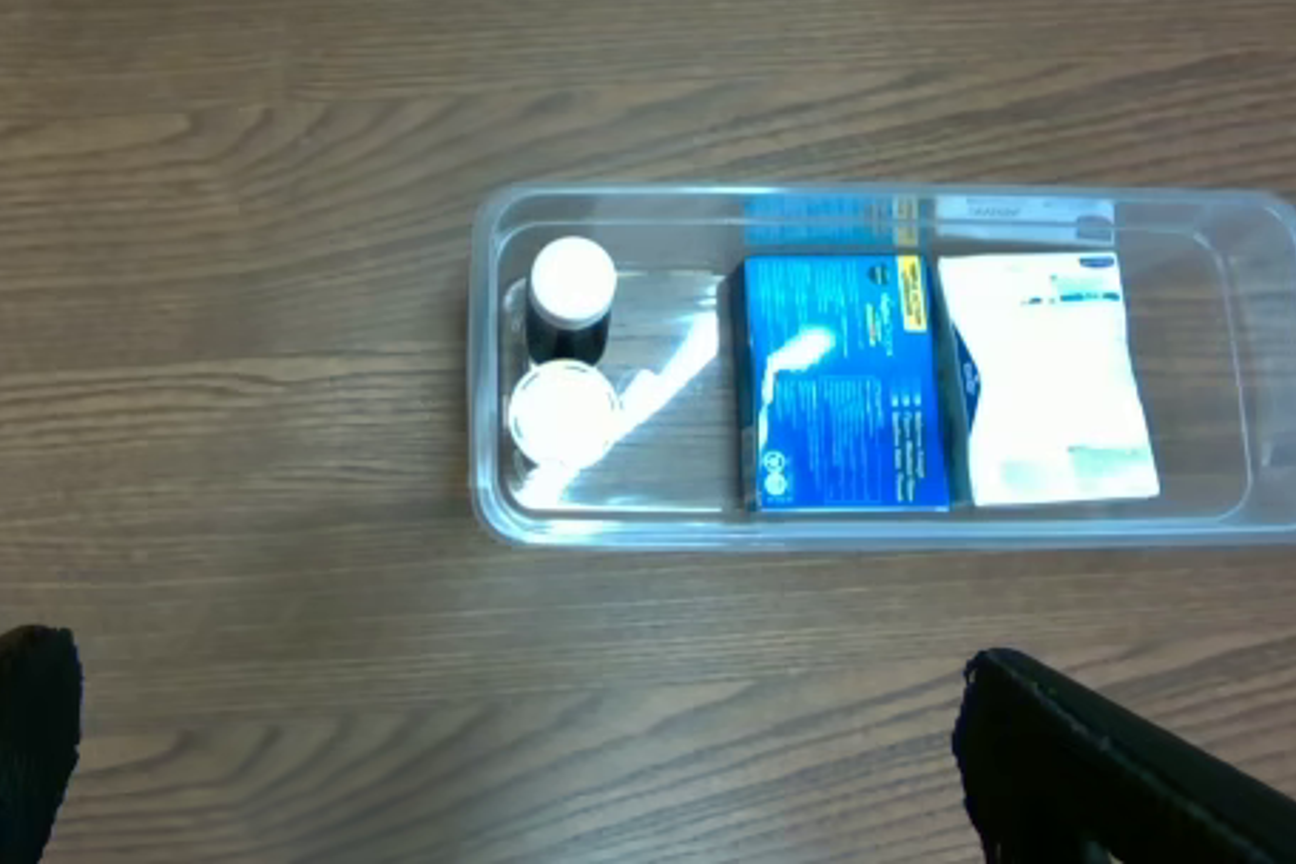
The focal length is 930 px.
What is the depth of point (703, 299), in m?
0.436
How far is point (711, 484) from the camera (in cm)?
42.3
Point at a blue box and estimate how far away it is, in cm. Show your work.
Pixel: (842, 450)
Endpoints: (740, 391), (935, 377)
Size in the image = sqrt((935 - 740)^2 + (391 - 377)^2) = 196 px
Actual size: about 8.4 cm
Depth = focal length * actual size / size in the image = 930 * 8.4 / 196 = 39.9 cm
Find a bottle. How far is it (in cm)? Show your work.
Pixel: (572, 285)
Endpoints: (526, 298), (609, 302)
Size in the image = sqrt((609 - 526)^2 + (302 - 298)^2) = 83 px
Actual size: about 2.8 cm
Depth = focal length * actual size / size in the image = 930 * 2.8 / 83 = 31.4 cm
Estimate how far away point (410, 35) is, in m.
0.454
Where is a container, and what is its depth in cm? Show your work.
Pixel: (1215, 251)
Endpoints: (908, 186), (908, 547)
Size in the image = 547 - 186 = 361 px
Actual size: about 13.4 cm
Depth = focal length * actual size / size in the image = 930 * 13.4 / 361 = 34.5 cm
